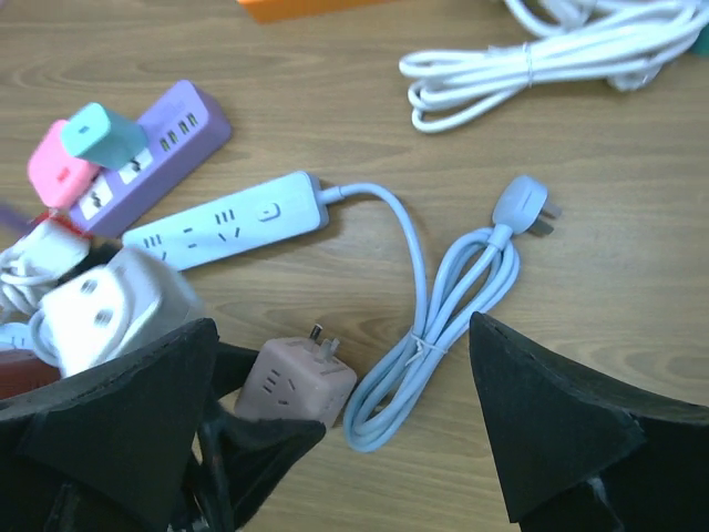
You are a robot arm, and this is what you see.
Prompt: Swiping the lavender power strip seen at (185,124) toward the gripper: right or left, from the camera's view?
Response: right

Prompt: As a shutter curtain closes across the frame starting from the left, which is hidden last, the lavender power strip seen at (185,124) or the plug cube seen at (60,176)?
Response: the lavender power strip

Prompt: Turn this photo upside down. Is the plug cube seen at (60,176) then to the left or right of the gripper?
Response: right

